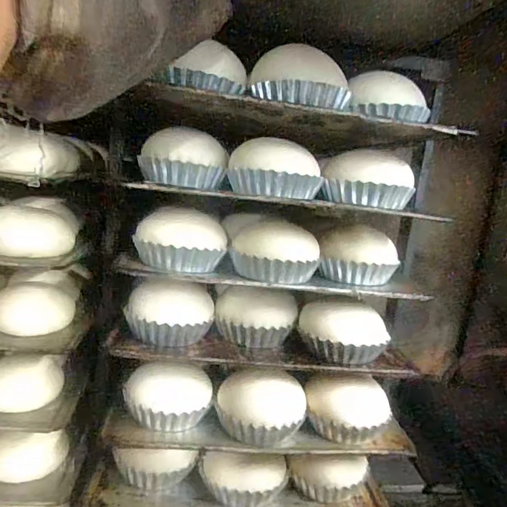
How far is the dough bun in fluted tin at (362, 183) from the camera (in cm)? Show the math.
Opposite edges: (322, 171), (415, 183)
Physical size: about 9.8 cm
Apparent size = sqrt((415 - 322)^2 + (183 - 171)^2) = 94 px
Focal length: about 450 px
Distance from the camera = focal length * physical size / apparent size = 450 * 9.8 / 94 = 46.9 cm
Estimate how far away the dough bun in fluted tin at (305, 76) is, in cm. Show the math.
Opposite edges: (248, 80), (350, 94)
Physical size: about 9.6 cm
Apparent size = sqrt((350 - 248)^2 + (94 - 80)^2) = 103 px
Distance from the camera = focal length * physical size / apparent size = 450 * 9.6 / 103 = 41.9 cm
